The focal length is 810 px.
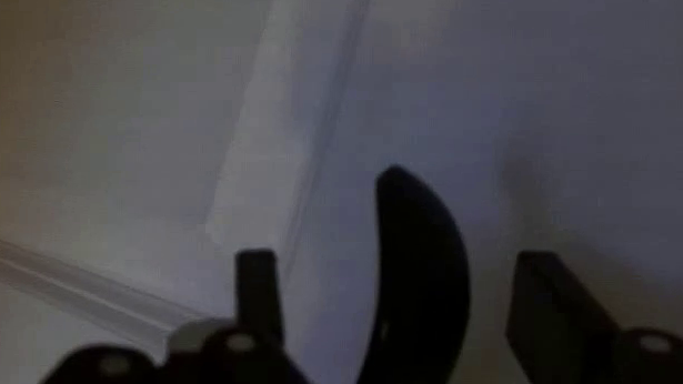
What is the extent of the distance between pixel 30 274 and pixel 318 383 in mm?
200

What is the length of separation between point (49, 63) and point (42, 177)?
70 millimetres

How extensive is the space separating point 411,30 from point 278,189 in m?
0.069

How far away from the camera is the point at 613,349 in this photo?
0.428 feet

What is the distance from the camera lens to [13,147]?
43.6 cm

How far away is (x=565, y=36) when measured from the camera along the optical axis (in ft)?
0.737

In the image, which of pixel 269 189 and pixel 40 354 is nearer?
pixel 269 189

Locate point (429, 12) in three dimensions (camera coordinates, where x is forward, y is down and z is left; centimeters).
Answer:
(25.8, -5.5, -2.6)

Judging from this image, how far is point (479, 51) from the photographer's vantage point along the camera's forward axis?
24.2 cm

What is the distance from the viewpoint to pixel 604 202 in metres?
0.204

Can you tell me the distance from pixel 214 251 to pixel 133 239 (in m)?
0.055

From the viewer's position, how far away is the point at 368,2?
10.94 inches

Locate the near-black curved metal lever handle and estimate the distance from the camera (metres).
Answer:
(428, 299), 0.188 metres

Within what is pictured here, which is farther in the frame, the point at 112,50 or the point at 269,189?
the point at 112,50

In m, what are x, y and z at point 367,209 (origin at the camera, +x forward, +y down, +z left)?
(0.253, 0.005, -0.007)

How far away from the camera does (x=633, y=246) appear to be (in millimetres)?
196

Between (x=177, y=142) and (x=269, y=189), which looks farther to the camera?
(x=177, y=142)

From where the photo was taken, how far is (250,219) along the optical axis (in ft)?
0.942
